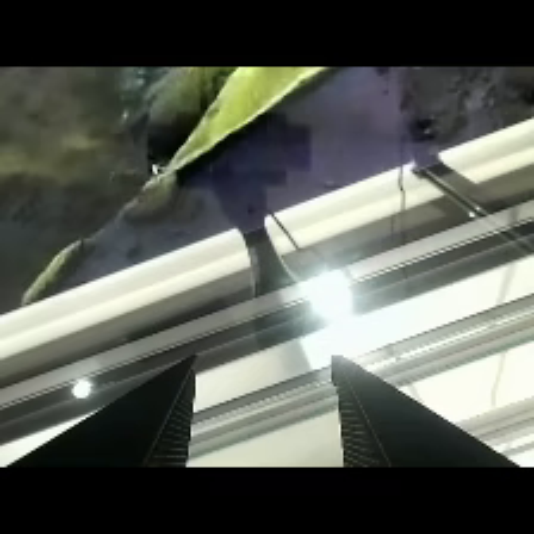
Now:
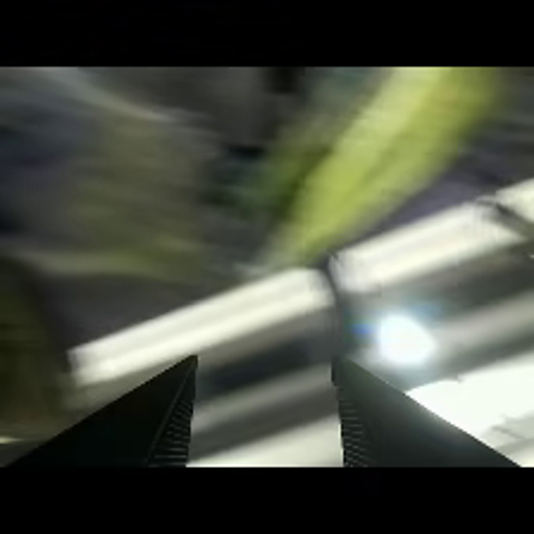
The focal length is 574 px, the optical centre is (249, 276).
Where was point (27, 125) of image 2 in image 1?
out of view
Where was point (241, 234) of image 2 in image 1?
[118, 173]
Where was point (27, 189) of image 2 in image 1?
out of view
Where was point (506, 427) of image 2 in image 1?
[386, 352]
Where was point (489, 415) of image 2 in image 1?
[371, 342]
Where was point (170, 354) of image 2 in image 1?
[54, 302]
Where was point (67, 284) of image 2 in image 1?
out of view
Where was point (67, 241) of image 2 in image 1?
out of view
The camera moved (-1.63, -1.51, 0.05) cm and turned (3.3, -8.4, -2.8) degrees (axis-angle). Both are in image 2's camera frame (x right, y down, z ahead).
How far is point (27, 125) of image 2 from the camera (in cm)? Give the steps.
Same point in image 1: out of view, so can't triangulate
Depth ~ 28.4 cm
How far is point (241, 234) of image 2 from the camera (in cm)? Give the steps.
Same point in image 1: (118, 173)
Lens distortion: small
With the camera's turn undone = (118, 173) rotated by (-3.3, 8.4, 2.8) degrees = (209, 205)
Shift in x = 209 - 241 = -32 px
Pixels from centre = 209 - 249 = -40 px
Depth = (focal length * move right - pixels from centre * move ahead) / shift = (574 * (-1.63) - (-40) * 0.05) / (-32) = (-935.62 - (-2)) / (-32) = -933.62 / (-32) = 29.2 cm
